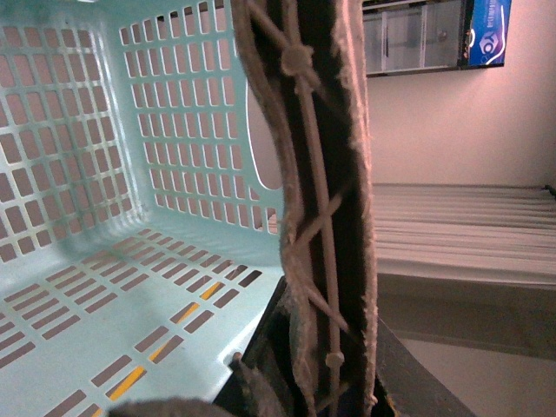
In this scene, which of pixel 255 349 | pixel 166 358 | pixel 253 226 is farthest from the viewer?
pixel 253 226

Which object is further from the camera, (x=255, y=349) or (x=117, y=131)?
(x=117, y=131)

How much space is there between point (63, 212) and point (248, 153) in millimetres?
175

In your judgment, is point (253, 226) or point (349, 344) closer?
point (349, 344)

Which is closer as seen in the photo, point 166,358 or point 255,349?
point 255,349

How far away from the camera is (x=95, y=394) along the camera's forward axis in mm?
205

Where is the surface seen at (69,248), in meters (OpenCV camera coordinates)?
(-0.190, 0.033, 0.315)

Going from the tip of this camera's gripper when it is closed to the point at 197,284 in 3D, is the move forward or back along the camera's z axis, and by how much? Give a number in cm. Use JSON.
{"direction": "forward", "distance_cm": 18.3}

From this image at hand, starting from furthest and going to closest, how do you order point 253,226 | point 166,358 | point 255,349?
point 253,226, point 166,358, point 255,349

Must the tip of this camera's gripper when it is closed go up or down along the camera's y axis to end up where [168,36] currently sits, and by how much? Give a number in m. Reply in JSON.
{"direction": "up", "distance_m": 0.167}

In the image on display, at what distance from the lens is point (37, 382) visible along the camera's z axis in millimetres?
213

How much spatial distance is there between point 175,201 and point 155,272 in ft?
0.27

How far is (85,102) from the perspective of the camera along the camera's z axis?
306 millimetres

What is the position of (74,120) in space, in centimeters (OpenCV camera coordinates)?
(-17.8, -8.1, 30.1)

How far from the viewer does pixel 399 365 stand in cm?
6.7

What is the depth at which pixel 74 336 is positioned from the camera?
0.798ft

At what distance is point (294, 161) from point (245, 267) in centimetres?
23.7

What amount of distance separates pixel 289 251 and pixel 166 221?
1.040 ft

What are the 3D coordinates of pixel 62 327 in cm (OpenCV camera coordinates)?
(-15.7, 8.4, 25.0)

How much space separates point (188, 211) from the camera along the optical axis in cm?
34.9

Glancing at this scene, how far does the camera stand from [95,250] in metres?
0.33

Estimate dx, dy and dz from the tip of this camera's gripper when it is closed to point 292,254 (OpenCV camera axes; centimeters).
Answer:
(-0.7, -1.0, -3.2)

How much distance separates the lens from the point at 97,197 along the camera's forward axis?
33.0 cm

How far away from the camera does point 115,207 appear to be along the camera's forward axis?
34.7 cm

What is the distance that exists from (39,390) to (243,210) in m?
0.19

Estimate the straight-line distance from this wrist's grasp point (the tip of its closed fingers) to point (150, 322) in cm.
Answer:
19.2

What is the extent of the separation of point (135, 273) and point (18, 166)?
0.12 m
